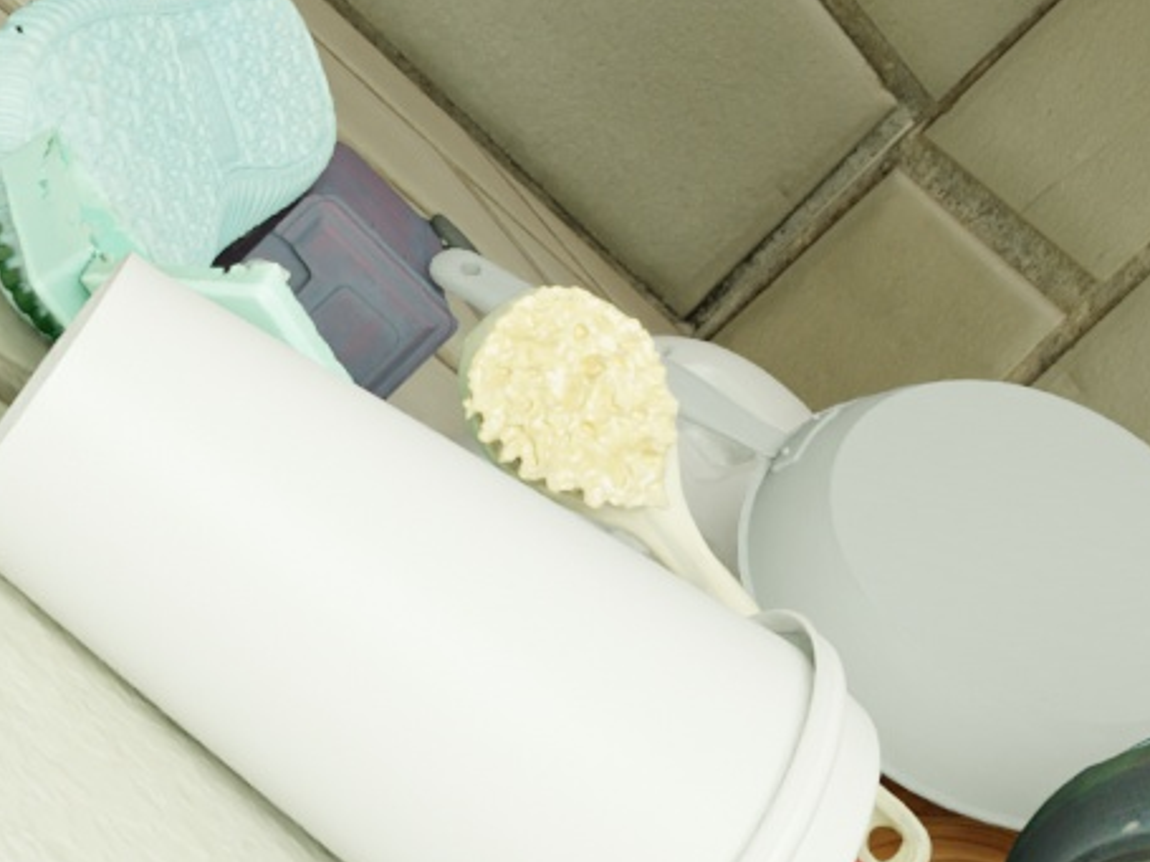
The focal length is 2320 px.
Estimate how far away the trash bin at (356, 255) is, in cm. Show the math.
Opposite edges: (283, 207), (443, 346)
Real size ≈ 9.0 cm
Size in the image = sqrt((443 - 283)^2 + (346 - 207)^2) = 212 px
Depth = focal length * real size / size in the image = 2320 * 9.0 / 212 = 98.5 cm
